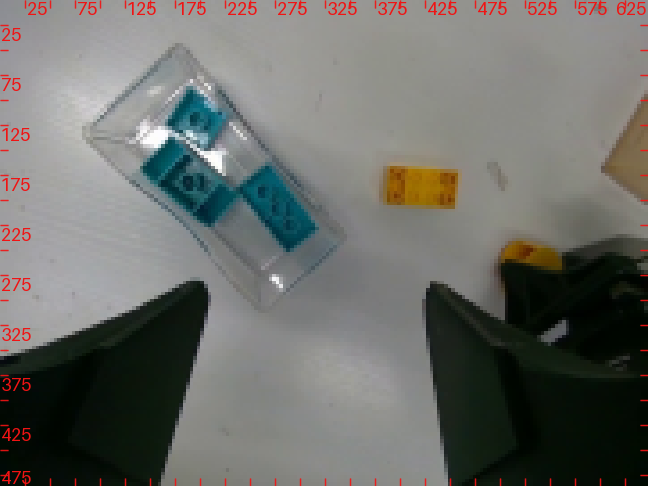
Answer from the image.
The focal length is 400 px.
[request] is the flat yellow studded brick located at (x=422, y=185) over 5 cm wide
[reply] no
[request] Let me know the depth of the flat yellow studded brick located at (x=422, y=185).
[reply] 32.5 cm
